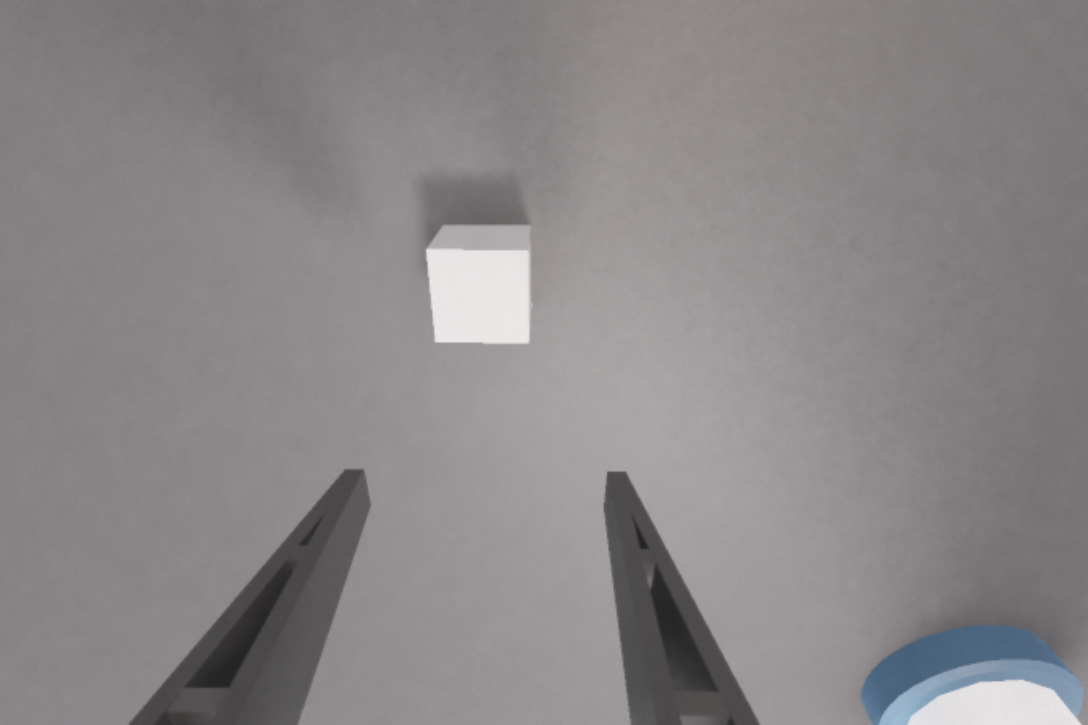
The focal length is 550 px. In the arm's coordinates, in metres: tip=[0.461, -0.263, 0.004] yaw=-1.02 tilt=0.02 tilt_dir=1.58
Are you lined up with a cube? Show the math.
Cube: pixel (481, 283)
Spot straight below the gripper: (510, 330)
Offset right in the image ≈ -0.005 m
Offset up in the image ≈ 0.026 m
Image right, in the arm's axes = (cos(yaw), sin(yaw)) = (cos(-1.02), sin(-1.02)) = (0.523, -0.852)
Image up, in the arm's axes = (-sin(yaw), cos(yaw)) = (0.852, 0.523)
Move = offset right × image right + offset up × image up = -0.005 × (0.523, -0.852) + 0.026 × (0.852, 0.523) = (0.020, 0.018) m
Goal = tip + move = (0.461, -0.263) + (0.020, 0.018) = (0.481, -0.245) m
Length of the move = √(0.020² + 0.018²) = 0.027 m
Lined up (within 0.02 m)? 0.027 ≥ 0.02, so no
